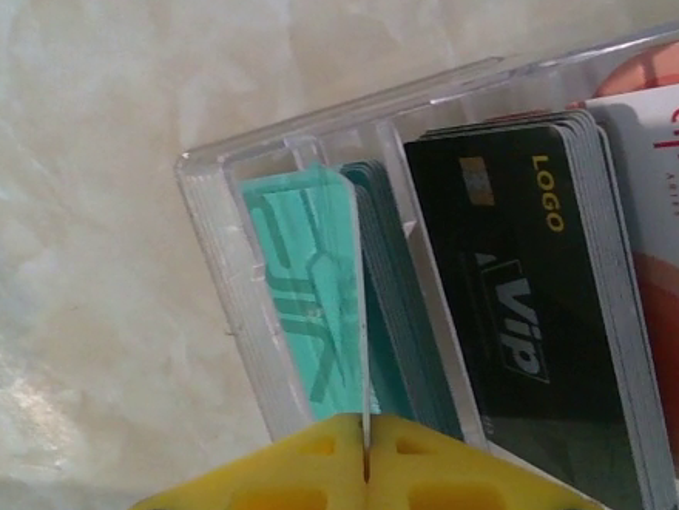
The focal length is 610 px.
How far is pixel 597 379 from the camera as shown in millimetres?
120

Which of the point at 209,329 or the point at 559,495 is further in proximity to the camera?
the point at 209,329

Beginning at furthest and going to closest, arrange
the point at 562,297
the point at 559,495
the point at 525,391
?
1. the point at 525,391
2. the point at 562,297
3. the point at 559,495

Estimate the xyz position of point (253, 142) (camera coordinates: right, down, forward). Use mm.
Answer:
(-23, -30, 164)

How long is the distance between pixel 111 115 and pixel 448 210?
9.2 cm

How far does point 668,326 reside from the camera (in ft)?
0.385

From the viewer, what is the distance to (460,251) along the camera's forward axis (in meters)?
0.143

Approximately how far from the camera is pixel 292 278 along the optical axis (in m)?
0.142

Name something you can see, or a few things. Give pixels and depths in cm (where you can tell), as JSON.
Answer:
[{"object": "clear box", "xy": [216, 227]}, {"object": "teal credit card", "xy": [309, 289], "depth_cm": 13.8}]

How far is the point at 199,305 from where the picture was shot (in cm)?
17.5

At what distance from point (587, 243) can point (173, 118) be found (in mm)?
110

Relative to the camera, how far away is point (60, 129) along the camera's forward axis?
0.161m

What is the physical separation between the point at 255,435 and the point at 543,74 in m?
0.133

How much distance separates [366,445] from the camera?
0.264ft

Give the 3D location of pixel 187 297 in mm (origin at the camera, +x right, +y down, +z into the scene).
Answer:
(-43, 12, 174)

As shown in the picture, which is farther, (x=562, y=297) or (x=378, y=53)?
(x=378, y=53)

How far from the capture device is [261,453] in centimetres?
7.9

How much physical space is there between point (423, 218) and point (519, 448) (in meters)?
0.063
